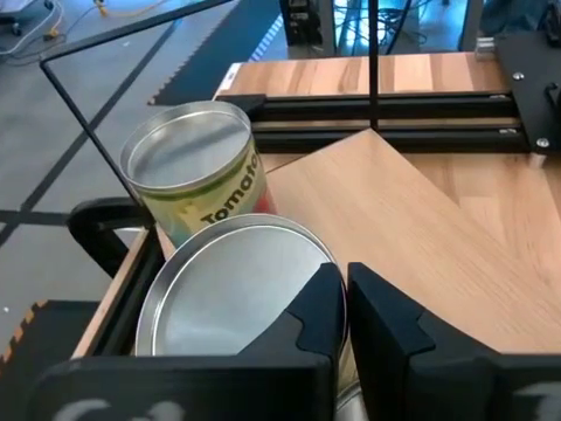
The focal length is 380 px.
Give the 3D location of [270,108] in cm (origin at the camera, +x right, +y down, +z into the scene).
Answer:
(-1.0, -11.0, 40.9)

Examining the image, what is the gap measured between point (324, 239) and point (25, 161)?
7.041 ft

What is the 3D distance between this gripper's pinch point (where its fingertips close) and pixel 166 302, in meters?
0.062

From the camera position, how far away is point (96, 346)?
0.265 metres

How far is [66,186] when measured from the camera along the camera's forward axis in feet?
5.764

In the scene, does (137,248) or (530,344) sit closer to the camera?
(530,344)

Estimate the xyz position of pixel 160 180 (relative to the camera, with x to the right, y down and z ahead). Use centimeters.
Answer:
(-5.3, -1.3, 17.4)

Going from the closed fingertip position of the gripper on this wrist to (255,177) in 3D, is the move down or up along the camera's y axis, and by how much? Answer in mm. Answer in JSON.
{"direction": "up", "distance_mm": 37}

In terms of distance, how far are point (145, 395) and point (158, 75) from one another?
2.485m

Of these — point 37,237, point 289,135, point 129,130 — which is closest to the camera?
point 289,135

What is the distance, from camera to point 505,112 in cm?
34.2

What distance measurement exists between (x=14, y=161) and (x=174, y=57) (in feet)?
3.470

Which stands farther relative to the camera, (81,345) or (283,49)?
(283,49)

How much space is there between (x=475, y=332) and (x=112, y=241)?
300mm

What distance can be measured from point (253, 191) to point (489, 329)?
14.5cm

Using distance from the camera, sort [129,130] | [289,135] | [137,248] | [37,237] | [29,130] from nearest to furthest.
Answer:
1. [137,248]
2. [289,135]
3. [37,237]
4. [129,130]
5. [29,130]

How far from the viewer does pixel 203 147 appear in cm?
18.4

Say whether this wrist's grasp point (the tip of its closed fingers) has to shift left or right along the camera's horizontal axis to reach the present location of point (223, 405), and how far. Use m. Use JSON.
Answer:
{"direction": "left", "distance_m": 0.024}

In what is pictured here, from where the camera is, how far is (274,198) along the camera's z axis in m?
0.286

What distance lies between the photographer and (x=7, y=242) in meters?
1.594

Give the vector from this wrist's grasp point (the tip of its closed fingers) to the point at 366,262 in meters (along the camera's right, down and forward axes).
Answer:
(0.036, 0.012, 0.127)

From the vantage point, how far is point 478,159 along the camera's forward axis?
0.330m

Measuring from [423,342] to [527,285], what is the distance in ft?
0.608

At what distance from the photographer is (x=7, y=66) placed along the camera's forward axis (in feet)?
9.044

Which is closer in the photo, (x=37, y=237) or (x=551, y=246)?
(x=551, y=246)

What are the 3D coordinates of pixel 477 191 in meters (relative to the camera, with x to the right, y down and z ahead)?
(0.167, -0.016, 0.308)

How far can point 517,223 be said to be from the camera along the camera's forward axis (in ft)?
0.921
